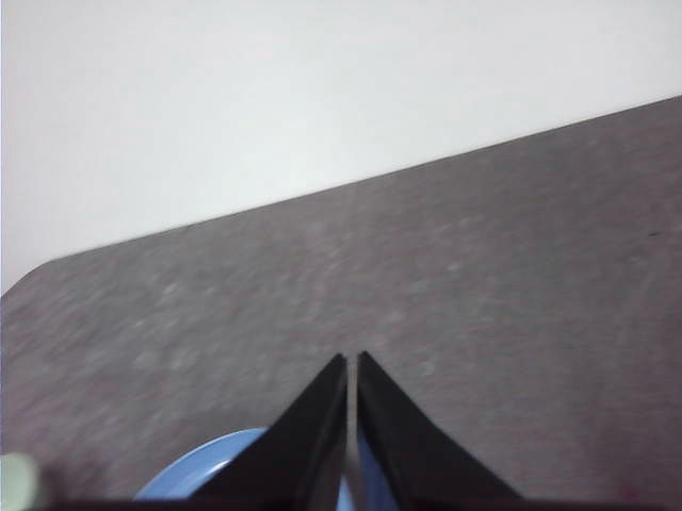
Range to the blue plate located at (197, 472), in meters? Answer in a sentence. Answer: The camera sees the blue plate located at (197, 472) at a depth of 0.390m.
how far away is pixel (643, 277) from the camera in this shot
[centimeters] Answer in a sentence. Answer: Relative to the camera, pixel (643, 277) sits at a depth of 41.8cm.
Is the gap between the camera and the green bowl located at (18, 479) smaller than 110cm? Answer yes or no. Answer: yes
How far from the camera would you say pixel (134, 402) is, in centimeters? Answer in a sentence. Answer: Seen from the camera, pixel (134, 402) lies at a depth of 51.3cm.
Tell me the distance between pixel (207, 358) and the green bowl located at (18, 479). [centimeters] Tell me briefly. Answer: Straight-line distance, pixel (207, 358) to the green bowl located at (18, 479): 19.5cm.
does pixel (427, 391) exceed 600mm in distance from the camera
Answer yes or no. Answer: no
